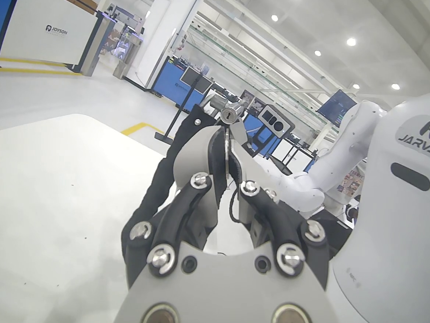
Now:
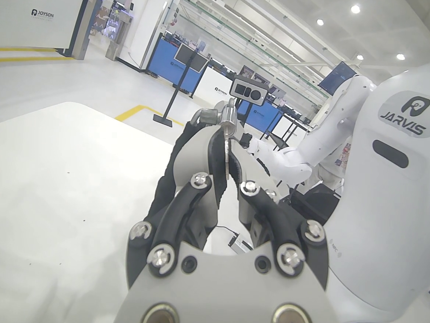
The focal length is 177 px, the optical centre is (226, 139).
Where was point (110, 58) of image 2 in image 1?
[117, 76]
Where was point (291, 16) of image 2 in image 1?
[291, 46]
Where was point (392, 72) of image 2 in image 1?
[387, 101]
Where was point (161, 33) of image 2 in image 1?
[168, 56]
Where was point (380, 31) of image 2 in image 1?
[376, 62]
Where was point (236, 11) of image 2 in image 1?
[239, 40]
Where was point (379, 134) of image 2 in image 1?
[398, 156]
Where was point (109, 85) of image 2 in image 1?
[113, 102]
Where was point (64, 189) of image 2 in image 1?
[65, 202]
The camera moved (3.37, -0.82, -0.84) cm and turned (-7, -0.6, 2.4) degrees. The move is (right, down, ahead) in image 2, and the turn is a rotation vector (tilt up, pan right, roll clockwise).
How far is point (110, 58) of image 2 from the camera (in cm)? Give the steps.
Same point in image 1: (117, 76)
Lens distortion: too large to triangulate
Depth ≈ 379.9 cm
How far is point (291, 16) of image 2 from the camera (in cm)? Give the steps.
Same point in image 1: (291, 46)
Lens distortion: too large to triangulate
Depth ≈ 467.9 cm
